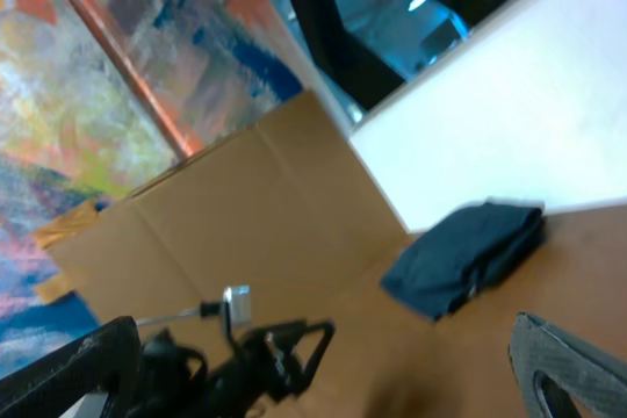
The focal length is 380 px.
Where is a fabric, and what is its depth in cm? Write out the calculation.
Location: (466, 254)
Opposite edges: (403, 302), (529, 207)
Size in the image = √((529 - 403)² + (302 - 207)²) = 158 px
Physical size ≈ 29.4 cm
Distance from the camera = focal length · physical size / size in the image = 380 · 29.4 / 158 = 70.7 cm
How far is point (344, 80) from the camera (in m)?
1.065
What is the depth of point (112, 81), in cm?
104.8
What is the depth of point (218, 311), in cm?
43.2
